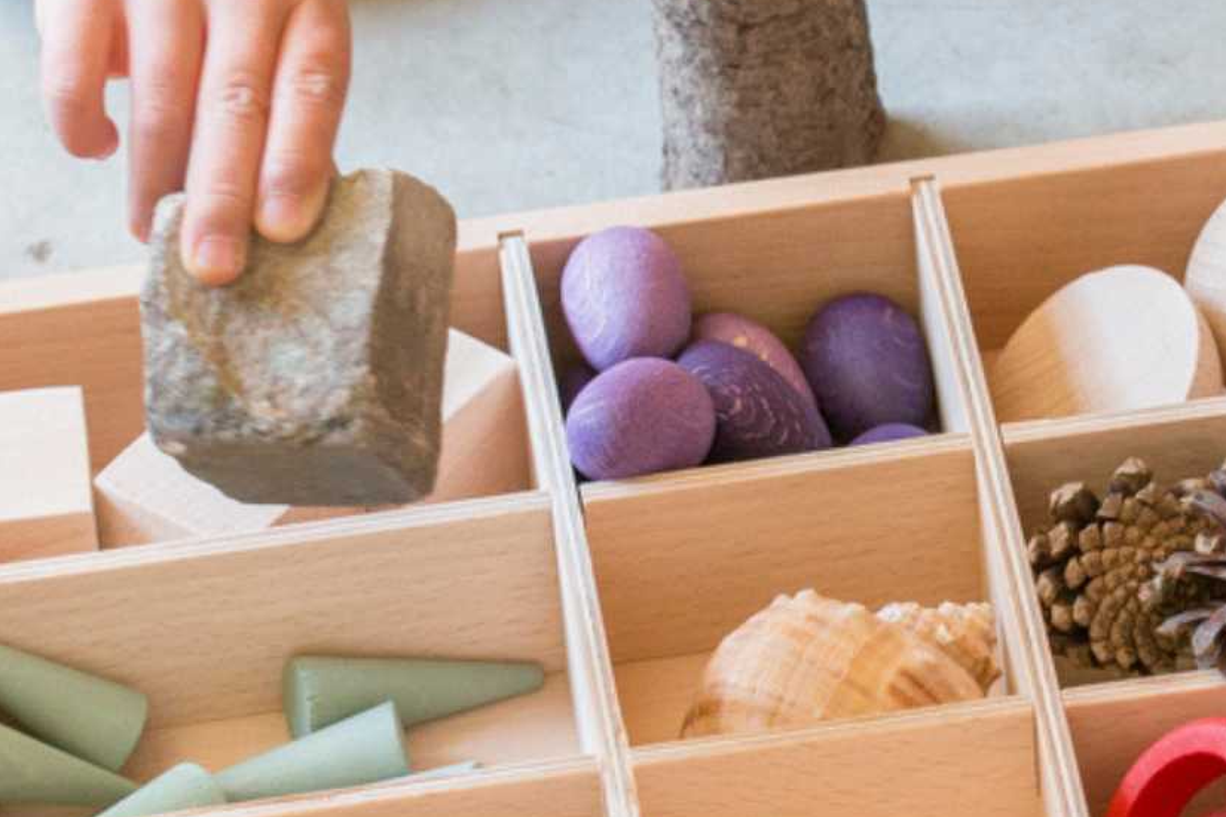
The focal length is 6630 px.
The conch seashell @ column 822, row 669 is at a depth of 145.5 cm.
